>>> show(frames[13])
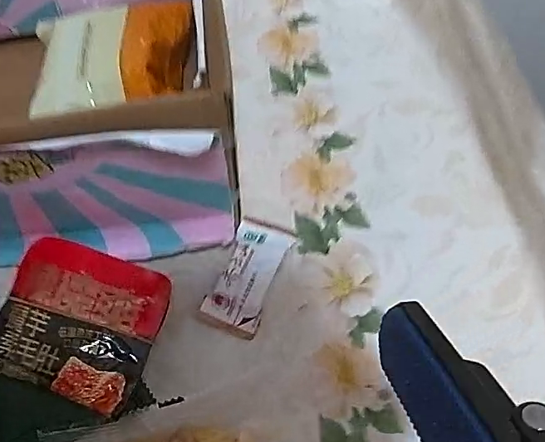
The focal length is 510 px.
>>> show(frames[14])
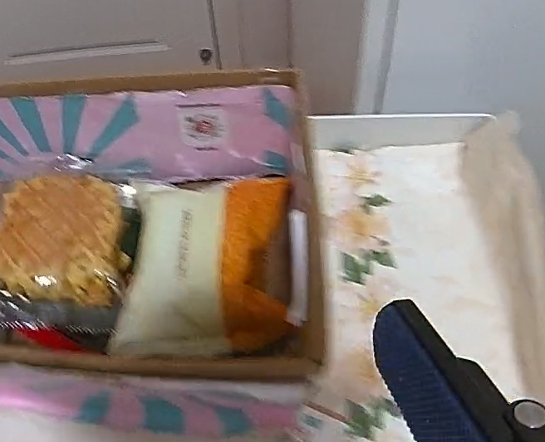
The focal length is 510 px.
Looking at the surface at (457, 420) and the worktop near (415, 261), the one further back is the worktop near (415, 261).
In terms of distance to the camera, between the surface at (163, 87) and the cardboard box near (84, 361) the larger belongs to the surface at (163, 87).
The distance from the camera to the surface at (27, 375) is 20.7 centimetres.
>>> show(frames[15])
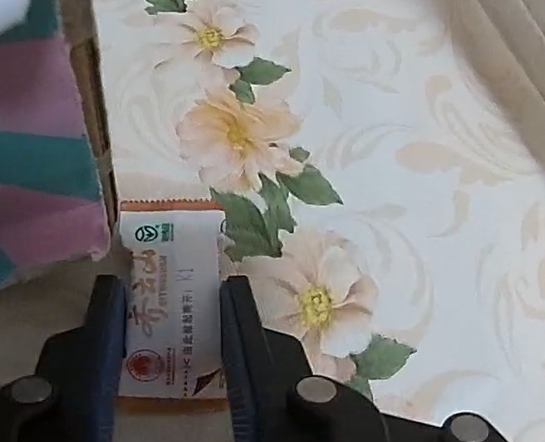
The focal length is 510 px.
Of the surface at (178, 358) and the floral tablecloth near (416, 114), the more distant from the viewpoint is the floral tablecloth near (416, 114).
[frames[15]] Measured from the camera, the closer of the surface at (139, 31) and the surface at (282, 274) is the surface at (282, 274).
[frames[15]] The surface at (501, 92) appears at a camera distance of 17.3 centimetres.
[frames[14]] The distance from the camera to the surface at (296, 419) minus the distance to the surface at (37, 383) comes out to 4.1 centimetres.
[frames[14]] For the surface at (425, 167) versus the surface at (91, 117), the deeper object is the surface at (425, 167).
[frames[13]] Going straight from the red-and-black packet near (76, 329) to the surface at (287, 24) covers 22.7 centimetres.
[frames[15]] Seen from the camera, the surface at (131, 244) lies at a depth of 12.8 centimetres.
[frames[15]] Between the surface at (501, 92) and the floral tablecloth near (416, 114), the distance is 3.7 centimetres.
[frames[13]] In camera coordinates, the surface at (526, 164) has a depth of 22.8 centimetres.
